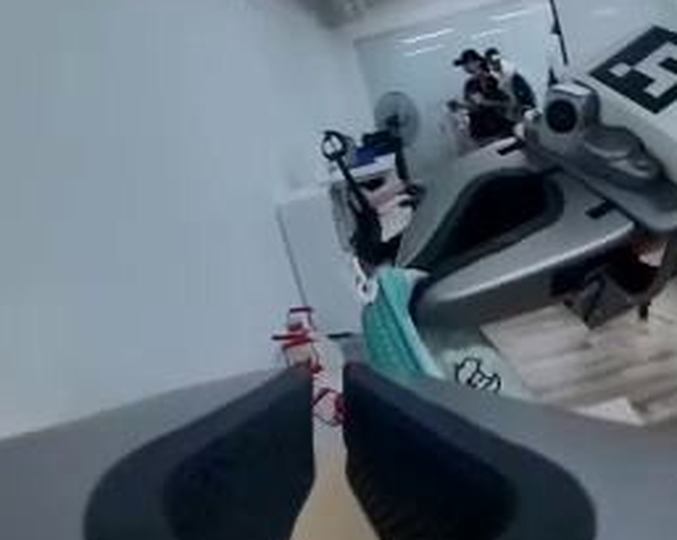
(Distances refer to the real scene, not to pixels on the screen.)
> If I drew a straight line from the point at (154,119) to the point at (638,109), how long would it be?
~4.5 ft.
> whats closer to the camera the point at (19,293) or the point at (262,148)
The point at (19,293).
> Pick the nearer of the point at (1,393) and the point at (364,75).
The point at (1,393).
> how far is it the point at (364,75) to the point at (291,80)
~7.8 ft.
> is the point at (291,80) behind the point at (638,109) depth-wise
Yes.
> Depth reading at the point at (154,119)?
~4.0 ft.
> Not the pixel distance, the real one: how far is the point at (19,293) from the point at (262,148)?
~5.3 ft.
